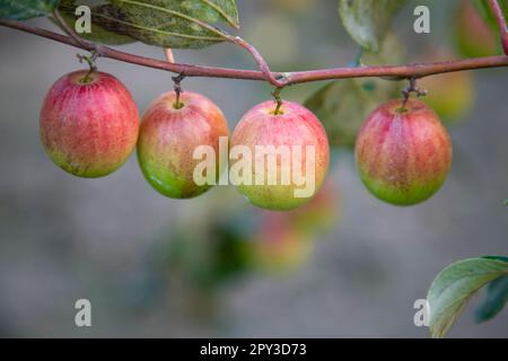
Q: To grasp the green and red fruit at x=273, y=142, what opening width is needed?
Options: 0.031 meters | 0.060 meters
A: 0.031 meters
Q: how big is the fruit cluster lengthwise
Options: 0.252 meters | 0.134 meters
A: 0.134 meters
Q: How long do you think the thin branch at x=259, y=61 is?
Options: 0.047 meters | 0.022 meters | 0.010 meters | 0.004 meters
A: 0.022 meters
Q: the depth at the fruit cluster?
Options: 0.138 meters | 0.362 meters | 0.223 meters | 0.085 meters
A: 0.362 meters
